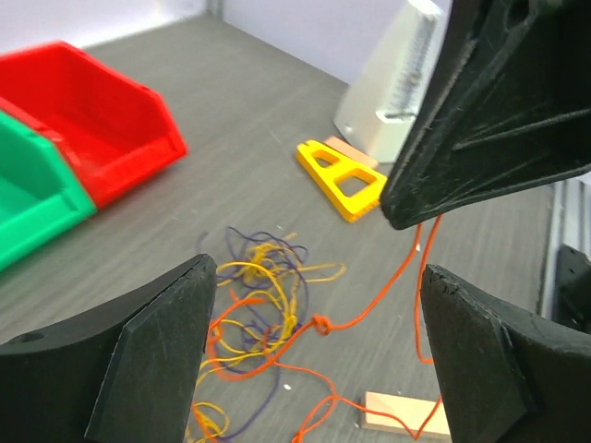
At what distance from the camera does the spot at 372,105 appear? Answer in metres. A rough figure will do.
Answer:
0.53m.
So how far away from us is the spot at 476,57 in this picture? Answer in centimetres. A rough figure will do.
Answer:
I'd say 13cm.
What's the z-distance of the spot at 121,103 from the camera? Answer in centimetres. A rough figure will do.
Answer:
Depth: 45cm.
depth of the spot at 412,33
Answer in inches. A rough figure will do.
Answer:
Approximately 18in.
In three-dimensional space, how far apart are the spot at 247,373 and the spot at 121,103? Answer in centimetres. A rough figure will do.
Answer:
Looks like 32cm.
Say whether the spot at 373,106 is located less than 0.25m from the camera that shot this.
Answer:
no
